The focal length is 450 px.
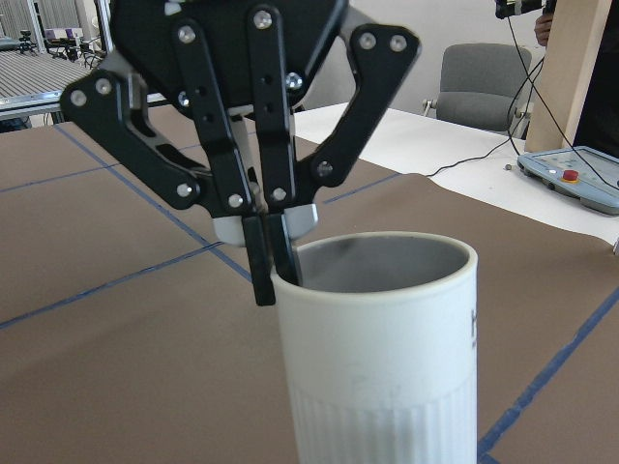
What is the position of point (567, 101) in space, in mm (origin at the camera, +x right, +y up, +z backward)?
(642, 324, -1117)

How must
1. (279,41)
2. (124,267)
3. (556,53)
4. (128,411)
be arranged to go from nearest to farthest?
(279,41)
(128,411)
(124,267)
(556,53)

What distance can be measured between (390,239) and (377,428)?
0.250 ft

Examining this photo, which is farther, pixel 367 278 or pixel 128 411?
pixel 128 411

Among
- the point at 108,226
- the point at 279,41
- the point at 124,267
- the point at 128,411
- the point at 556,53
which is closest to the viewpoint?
the point at 279,41

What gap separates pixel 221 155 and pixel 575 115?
1257mm

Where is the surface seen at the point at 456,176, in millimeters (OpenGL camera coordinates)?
(350, 130, -1078)

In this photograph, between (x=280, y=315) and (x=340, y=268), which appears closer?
(x=280, y=315)

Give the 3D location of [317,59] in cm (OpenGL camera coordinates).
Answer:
(0.2, 5.9, -15.4)

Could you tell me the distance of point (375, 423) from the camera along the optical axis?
0.147 meters

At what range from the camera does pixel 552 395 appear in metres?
0.383

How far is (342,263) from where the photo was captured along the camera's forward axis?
19.1 cm

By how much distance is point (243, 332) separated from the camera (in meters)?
0.457

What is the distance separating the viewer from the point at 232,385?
0.396m

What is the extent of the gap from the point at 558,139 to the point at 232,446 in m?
1.148

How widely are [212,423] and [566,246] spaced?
1.639 ft

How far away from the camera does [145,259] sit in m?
0.580

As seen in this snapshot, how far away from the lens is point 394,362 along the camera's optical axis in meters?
0.143

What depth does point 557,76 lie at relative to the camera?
3.653 ft

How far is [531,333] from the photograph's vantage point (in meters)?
0.451

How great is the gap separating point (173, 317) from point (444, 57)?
2307 millimetres

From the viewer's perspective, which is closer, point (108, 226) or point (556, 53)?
point (108, 226)
